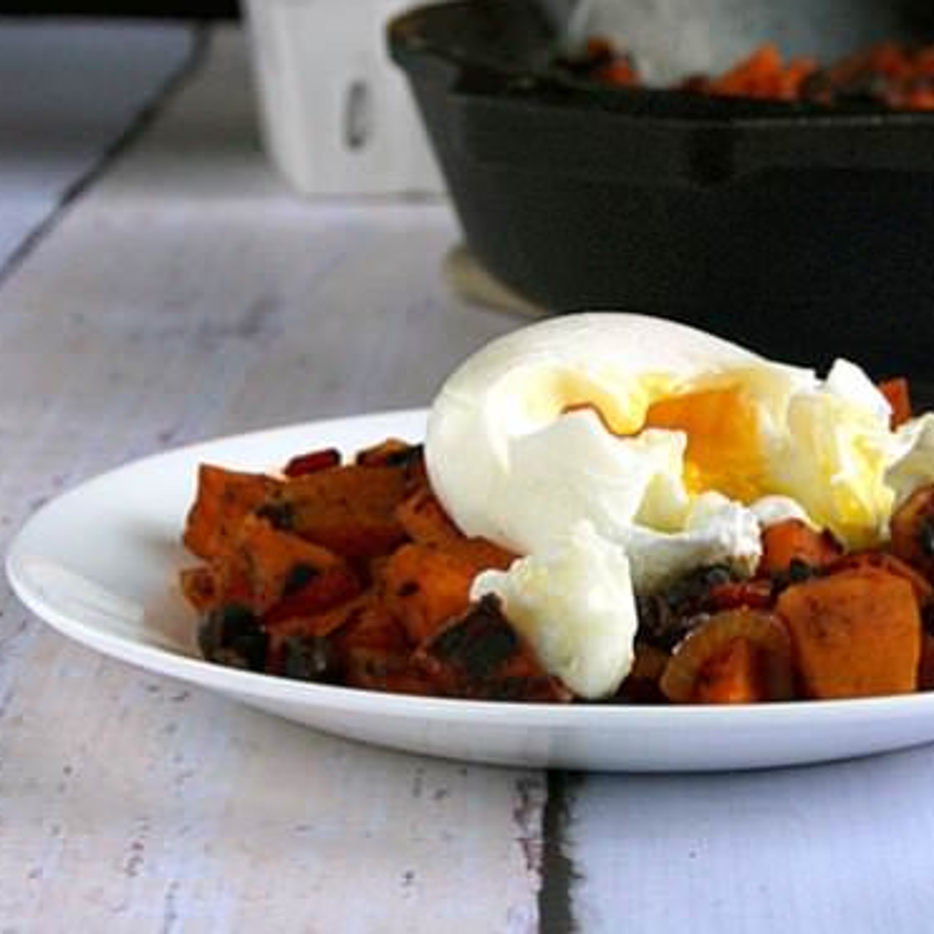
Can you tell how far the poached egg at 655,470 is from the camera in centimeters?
approximately 75.1 centimeters
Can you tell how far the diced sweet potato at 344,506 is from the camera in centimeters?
approximately 78.5 centimeters
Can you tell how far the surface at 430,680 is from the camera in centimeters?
approximately 73.1 centimeters
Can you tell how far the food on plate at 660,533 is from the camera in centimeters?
approximately 74.8 centimeters
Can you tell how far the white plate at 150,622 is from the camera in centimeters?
approximately 78.4 centimeters
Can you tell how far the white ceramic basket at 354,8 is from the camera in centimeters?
approximately 130.1 centimeters
